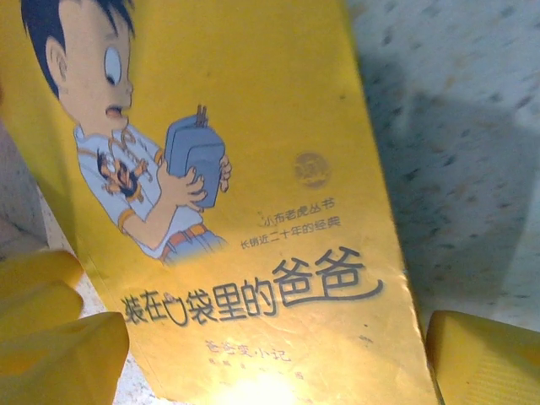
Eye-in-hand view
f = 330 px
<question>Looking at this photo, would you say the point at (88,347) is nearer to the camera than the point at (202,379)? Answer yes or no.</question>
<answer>yes</answer>
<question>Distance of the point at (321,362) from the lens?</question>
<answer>approximately 0.108 meters</answer>
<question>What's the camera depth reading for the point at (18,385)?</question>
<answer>approximately 0.058 meters</answer>
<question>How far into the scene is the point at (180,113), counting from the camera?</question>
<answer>approximately 0.096 meters</answer>
